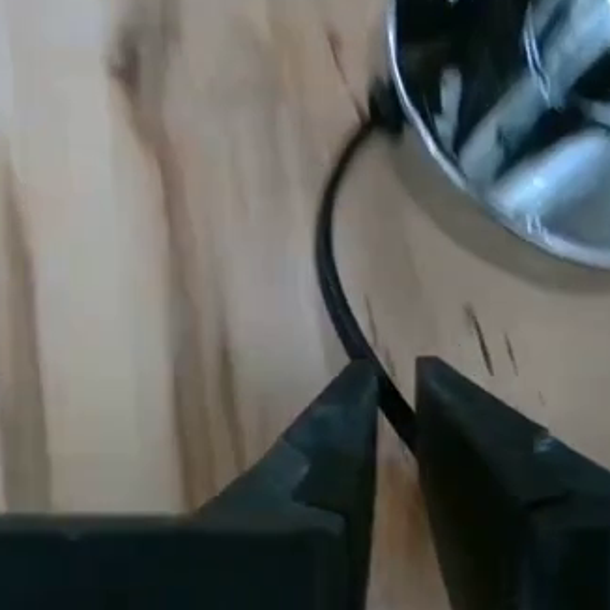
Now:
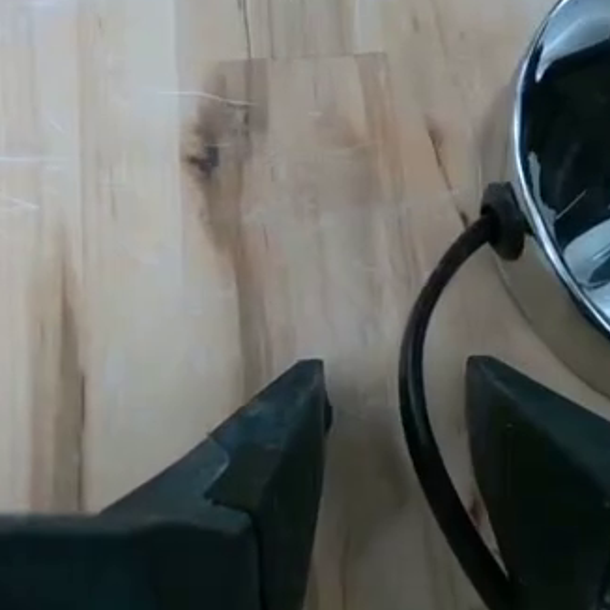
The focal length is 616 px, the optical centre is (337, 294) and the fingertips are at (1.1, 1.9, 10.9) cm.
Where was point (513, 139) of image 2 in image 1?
[390, 33]
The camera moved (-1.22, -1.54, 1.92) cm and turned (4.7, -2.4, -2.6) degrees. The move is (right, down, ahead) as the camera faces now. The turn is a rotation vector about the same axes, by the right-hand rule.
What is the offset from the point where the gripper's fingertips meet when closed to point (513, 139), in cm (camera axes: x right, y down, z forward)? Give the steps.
Same point in image 1: (390, 33)
Lens distortion: small
Corrected for the turn = (390, 33) rotated by (-4.7, 2.4, 2.6) degrees = (424, 93)
Disparity in x = 424 − 513 = -89 px
Pixels from centre = 424 − 337 = 87 px
Depth = (focal length × move right − pixels from centre × move ahead) / disparity = (616 × (-1.22) − 87 × 1.92) / (-89) = (-751.52 − 167.04) / (-89) = -918.56 / (-89) = 10.3 cm
Right of the camera = (x − centre x) × depth / focal length = (513 − 337) × 10.3 / 616 = 2.9 cm
Down from the camera = (y − centre y) × depth / focal length = (139 − 294) × 10.3 / 616 = -2.6 cm
Offset = (right, down, depth) − fingertips = (2.9, -2.6, 10.3) − (1.1, 1.9, 10.9) = (1.8, -4.5, -0.6) cm
Between the fingers? no
